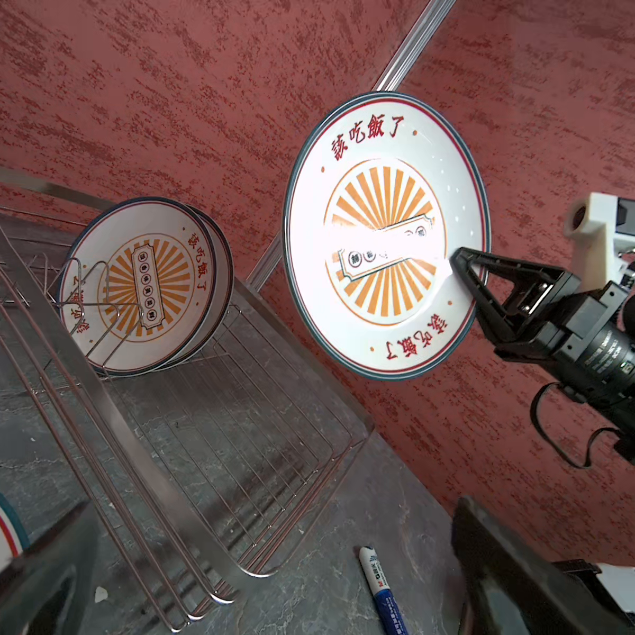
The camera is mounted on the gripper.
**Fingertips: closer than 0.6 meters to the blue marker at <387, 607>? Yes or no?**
yes

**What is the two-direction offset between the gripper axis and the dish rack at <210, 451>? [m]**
0.068 meters left; 0.216 meters down

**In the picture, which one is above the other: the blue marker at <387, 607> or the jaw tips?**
the jaw tips

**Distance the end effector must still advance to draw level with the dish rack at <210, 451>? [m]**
0.232 meters

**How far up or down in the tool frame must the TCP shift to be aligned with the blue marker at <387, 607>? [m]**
0.326 meters down

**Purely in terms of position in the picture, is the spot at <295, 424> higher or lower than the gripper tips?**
higher

